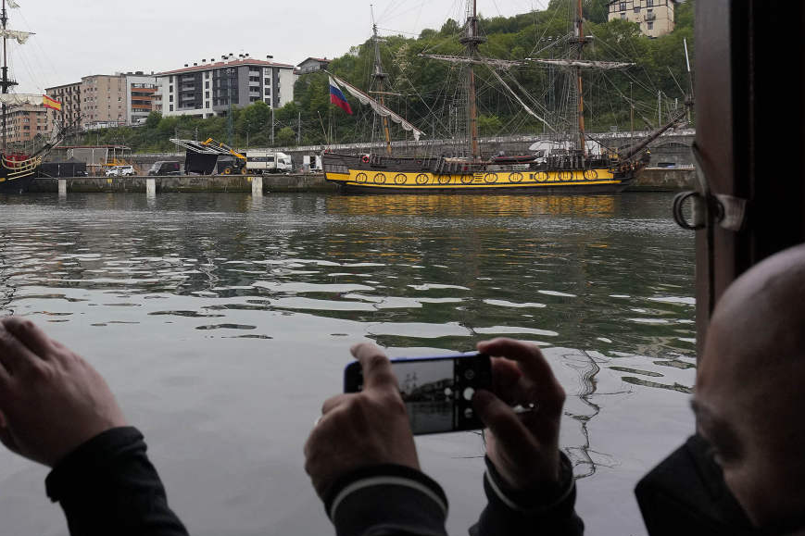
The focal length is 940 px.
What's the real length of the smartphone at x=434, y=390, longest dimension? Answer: 5.7 inches.
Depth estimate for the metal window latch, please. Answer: 39.6 inches.
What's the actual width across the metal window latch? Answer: 1.8 inches.
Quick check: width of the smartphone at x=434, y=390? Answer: 3.0 inches.
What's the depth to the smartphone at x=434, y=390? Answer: 37.5 inches.
